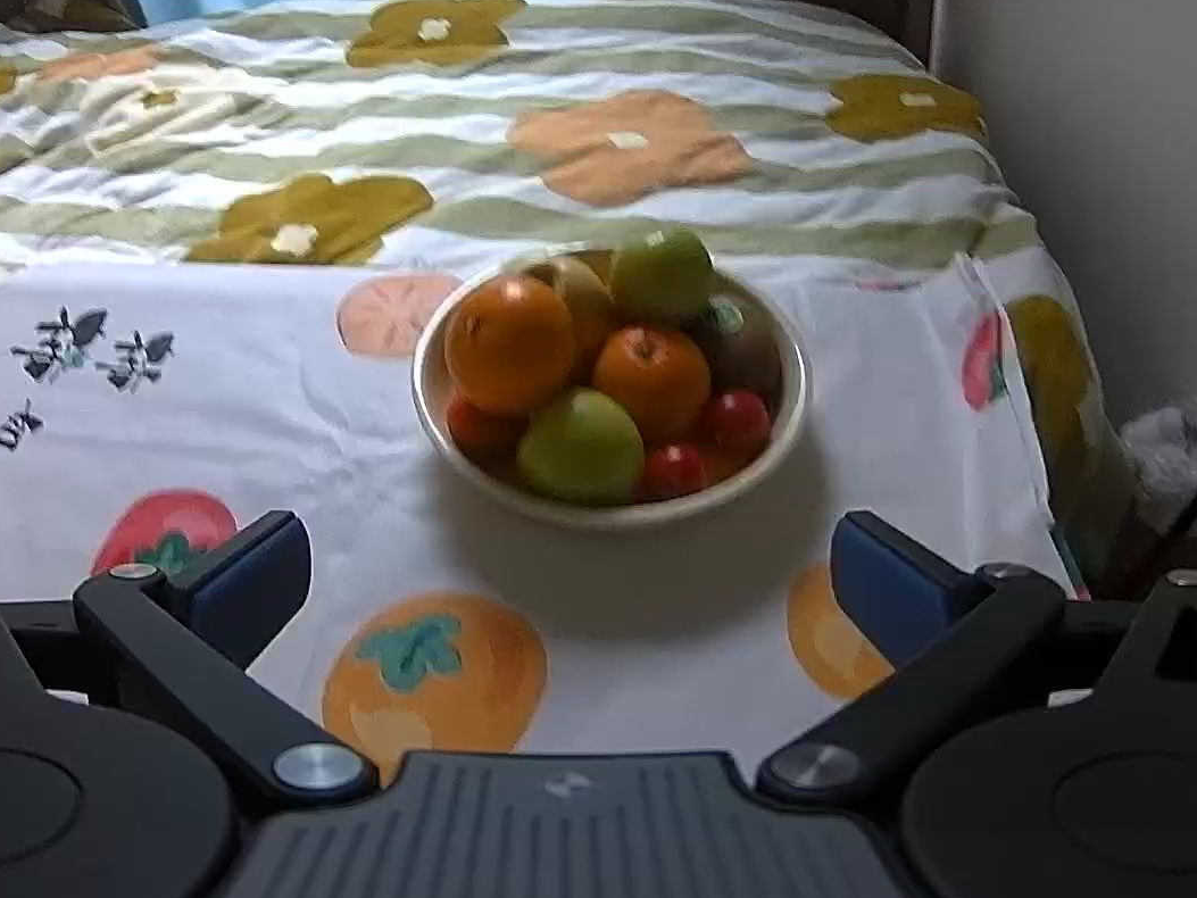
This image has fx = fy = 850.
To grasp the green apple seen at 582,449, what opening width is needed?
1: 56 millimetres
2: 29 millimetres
1
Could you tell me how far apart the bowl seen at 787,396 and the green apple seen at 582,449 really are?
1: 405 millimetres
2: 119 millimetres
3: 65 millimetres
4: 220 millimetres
2
